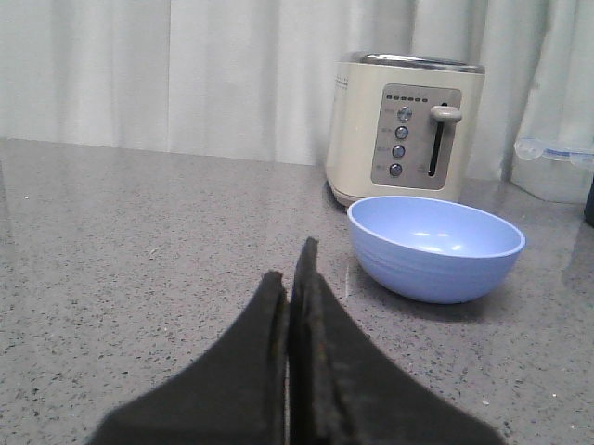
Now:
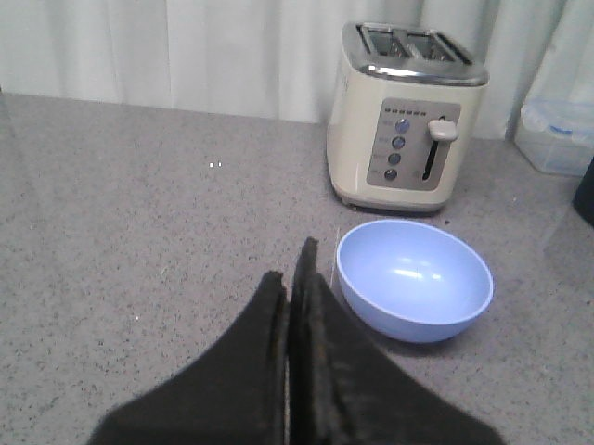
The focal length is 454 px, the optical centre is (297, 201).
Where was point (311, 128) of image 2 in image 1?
[308, 168]
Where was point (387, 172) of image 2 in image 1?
[392, 167]
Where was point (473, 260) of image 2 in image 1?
[497, 222]
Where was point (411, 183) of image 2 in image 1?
[417, 179]
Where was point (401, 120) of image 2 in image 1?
[403, 108]
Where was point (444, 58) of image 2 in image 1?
hidden
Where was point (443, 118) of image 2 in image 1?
[445, 104]
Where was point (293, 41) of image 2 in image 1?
[290, 83]
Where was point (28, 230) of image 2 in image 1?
[4, 219]
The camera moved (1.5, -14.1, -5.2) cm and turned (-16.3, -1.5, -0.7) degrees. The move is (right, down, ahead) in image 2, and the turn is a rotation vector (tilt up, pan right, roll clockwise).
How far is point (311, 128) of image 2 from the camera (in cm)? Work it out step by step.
Same point in image 1: (308, 168)
Lens distortion: small
Without the rotation = (308, 168) rotated by (16.3, 1.5, 0.7) degrees = (322, 32)
Shift in y = 32 - 128 = -96 px
Pixels from centre = 32 - 201 = -169 px
Depth = (focal length * move down - pixels from centre * move ahead) / shift = (454 * (-14.1) - (-169) * (-5.2)) / (-96) = (-6401.4 - 878.8) / (-96) = -7280.2 / (-96) = 75.8 cm
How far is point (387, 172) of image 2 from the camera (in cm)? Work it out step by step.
Same point in image 1: (392, 167)
Lens distortion: small
Without the rotation = (392, 167) rotated by (16.3, 1.5, 0.7) degrees = (412, 31)
Shift in y = 31 - 172 = -141 px
Pixels from centre = 31 - 201 = -170 px
Depth = (focal length * move down - pixels from centre * move ahead) / shift = (454 * (-14.1) - (-170) * (-5.2)) / (-141) = (-6401.4 - 884) / (-141) = -7285.4 / (-141) = 51.7 cm
